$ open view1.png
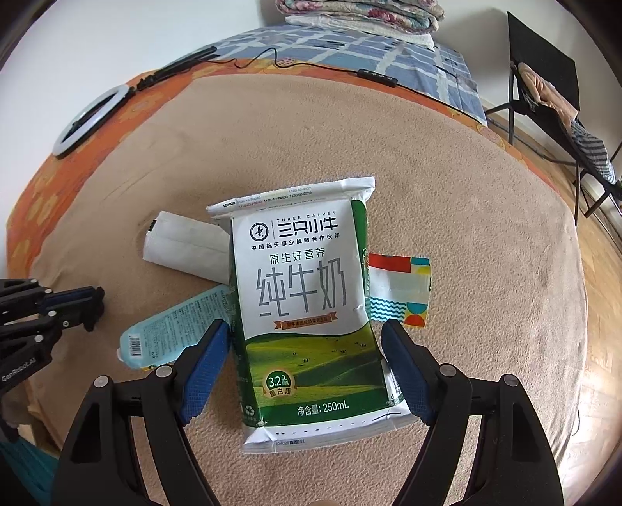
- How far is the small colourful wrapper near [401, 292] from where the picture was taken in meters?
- ~0.131 m
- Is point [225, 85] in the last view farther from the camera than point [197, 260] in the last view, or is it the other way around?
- Point [225, 85] in the last view
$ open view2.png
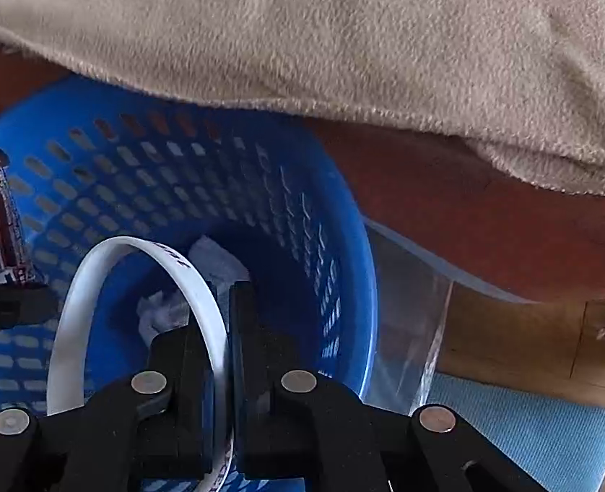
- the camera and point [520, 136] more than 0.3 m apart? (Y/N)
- N
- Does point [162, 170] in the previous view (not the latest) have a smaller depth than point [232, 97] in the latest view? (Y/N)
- N
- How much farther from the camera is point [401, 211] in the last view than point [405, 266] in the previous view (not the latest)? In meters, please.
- 0.112 m
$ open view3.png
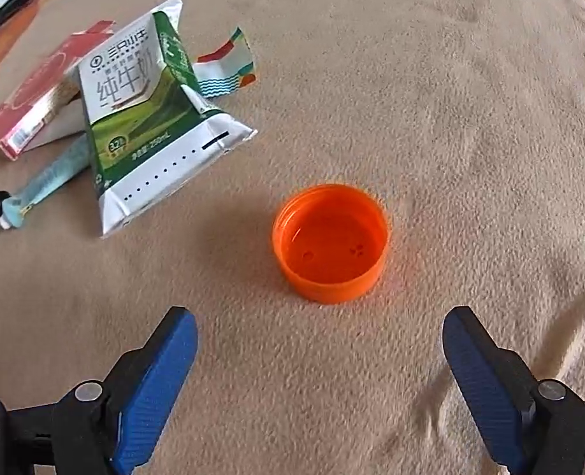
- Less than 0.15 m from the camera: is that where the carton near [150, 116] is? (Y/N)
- N
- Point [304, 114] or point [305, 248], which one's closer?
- Point [305, 248]
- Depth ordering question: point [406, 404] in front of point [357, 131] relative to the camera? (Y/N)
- Y
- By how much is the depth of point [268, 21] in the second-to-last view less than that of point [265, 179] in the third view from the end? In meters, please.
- 0.050 m
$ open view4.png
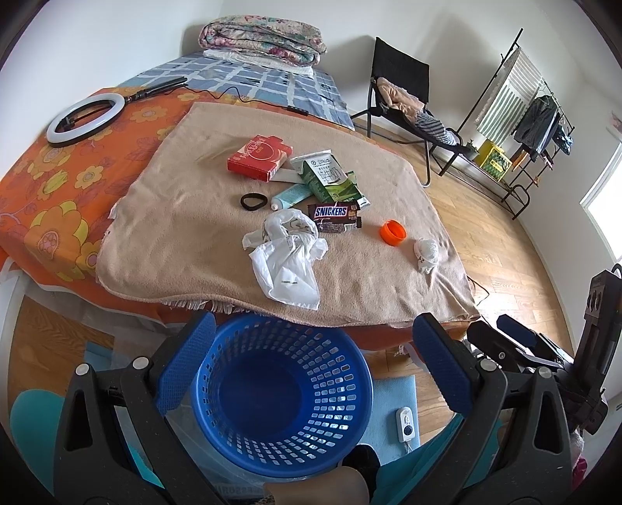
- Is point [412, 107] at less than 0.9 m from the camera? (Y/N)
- N
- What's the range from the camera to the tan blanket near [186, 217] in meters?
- ~0.289 m
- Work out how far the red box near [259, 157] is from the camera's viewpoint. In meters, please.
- ~0.378 m
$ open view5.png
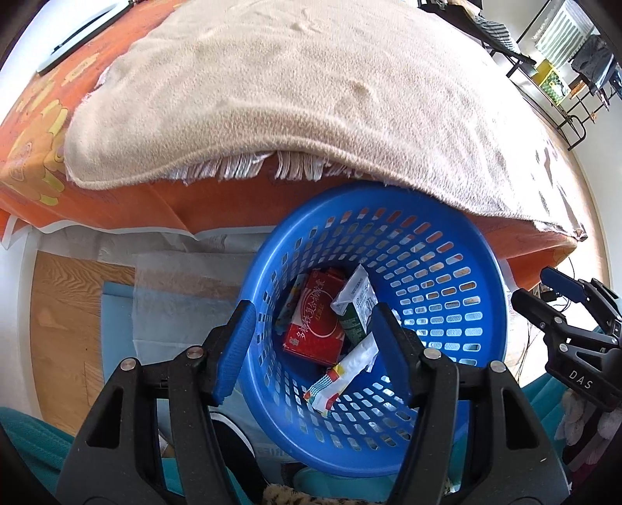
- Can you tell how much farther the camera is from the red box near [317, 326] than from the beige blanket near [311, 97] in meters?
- ~0.183 m
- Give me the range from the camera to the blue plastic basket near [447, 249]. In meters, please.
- ~0.224 m
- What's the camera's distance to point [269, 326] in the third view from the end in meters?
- ~0.160 m
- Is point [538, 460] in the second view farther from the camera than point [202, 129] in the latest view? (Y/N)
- Y
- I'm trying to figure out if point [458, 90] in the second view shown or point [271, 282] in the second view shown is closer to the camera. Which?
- Point [458, 90] in the second view shown
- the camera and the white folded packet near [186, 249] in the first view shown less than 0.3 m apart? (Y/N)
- Y
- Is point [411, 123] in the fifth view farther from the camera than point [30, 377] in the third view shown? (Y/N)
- N
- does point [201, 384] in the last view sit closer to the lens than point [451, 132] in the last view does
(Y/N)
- Y
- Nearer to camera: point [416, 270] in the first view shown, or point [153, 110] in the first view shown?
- Point [416, 270] in the first view shown
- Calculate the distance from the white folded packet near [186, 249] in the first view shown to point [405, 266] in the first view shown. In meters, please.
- ~0.139 m
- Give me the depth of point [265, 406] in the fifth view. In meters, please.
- ~0.122 m
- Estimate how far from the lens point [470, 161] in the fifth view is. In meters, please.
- ~0.141 m
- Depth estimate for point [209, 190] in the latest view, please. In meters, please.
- ~0.172 m
